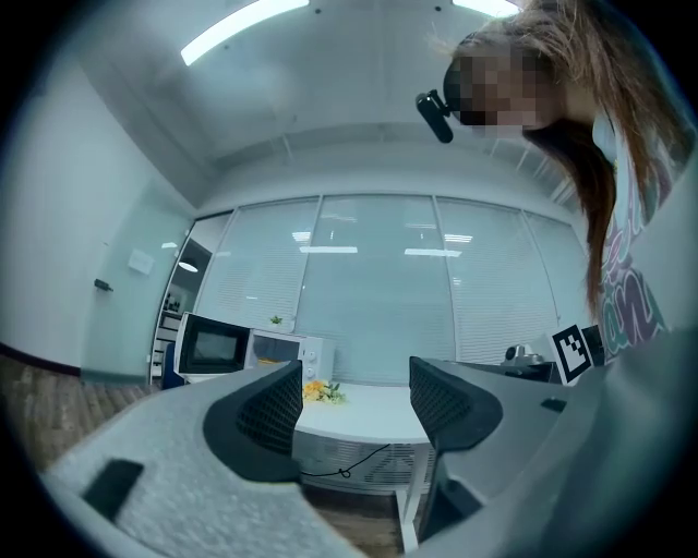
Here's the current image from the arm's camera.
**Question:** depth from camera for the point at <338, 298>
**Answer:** Approximately 1.11 meters

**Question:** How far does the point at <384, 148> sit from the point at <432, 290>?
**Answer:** Approximately 1.88 meters

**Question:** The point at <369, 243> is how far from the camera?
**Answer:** Approximately 1.25 meters

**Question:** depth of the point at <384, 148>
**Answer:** Approximately 1.75 meters

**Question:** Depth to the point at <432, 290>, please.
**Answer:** Approximately 1.05 meters

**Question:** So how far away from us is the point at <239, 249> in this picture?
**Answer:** Approximately 1.40 meters

